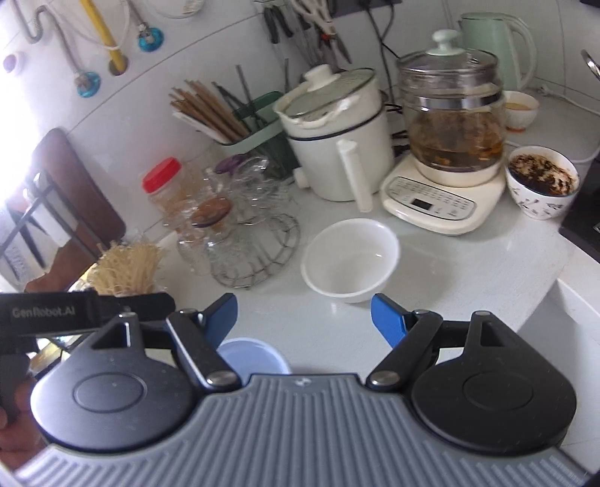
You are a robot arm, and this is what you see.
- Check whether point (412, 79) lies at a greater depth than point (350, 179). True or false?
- false
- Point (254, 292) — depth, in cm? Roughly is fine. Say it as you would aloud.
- forty-one centimetres
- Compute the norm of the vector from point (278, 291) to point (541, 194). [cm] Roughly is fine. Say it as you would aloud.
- thirty-eight centimetres
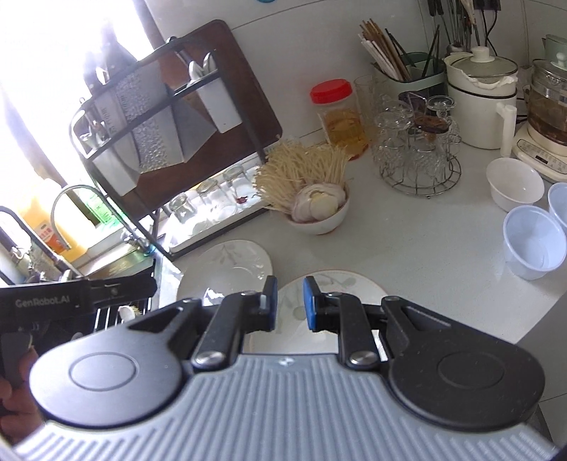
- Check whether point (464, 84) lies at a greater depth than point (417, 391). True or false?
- true
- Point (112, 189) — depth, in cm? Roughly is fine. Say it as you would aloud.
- forty-one centimetres
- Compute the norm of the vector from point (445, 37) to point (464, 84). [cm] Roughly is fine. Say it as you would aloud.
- twenty-four centimetres
